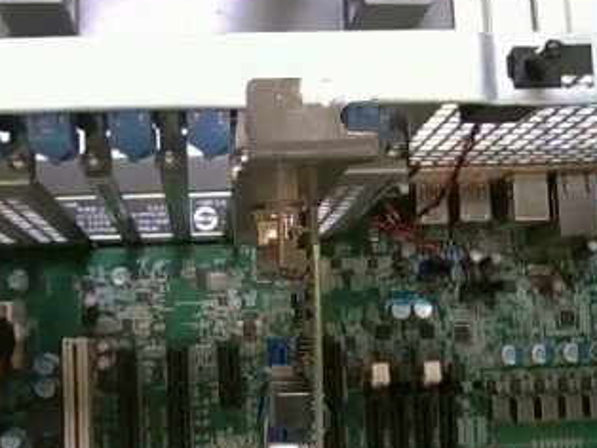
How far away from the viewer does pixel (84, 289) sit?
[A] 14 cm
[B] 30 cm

[B]

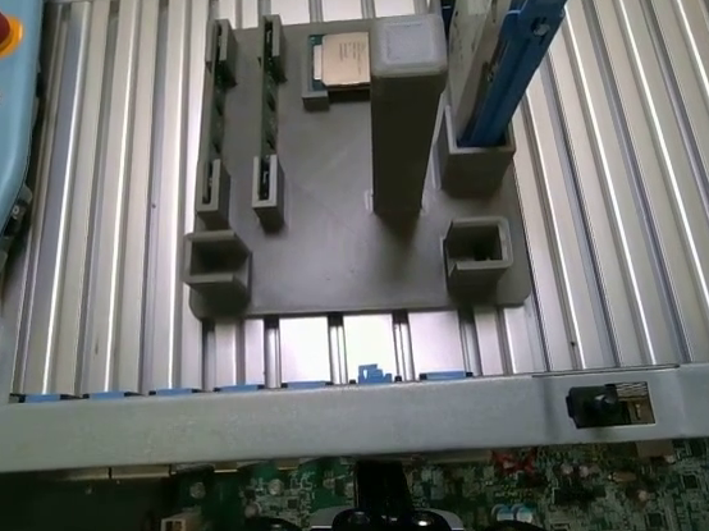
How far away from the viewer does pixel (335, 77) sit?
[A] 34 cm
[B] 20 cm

[A]

